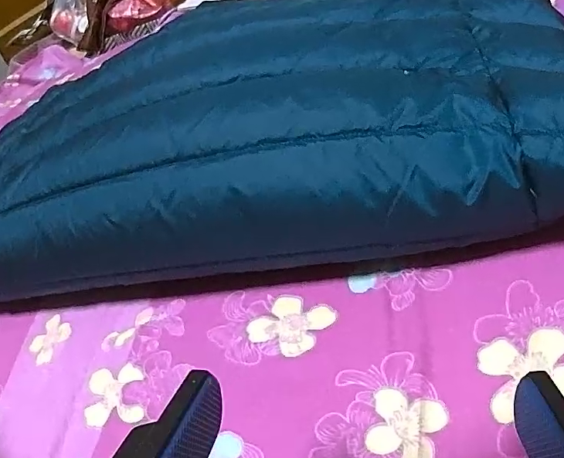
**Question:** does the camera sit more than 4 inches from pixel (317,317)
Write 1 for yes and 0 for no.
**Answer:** 1

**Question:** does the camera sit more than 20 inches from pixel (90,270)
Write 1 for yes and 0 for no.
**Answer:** 0

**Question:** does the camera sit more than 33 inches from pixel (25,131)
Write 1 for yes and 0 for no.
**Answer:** 0

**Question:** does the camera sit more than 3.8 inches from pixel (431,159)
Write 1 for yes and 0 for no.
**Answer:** 1

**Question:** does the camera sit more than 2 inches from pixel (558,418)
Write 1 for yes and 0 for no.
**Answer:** 1

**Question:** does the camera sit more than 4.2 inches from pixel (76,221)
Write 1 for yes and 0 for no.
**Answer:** 1

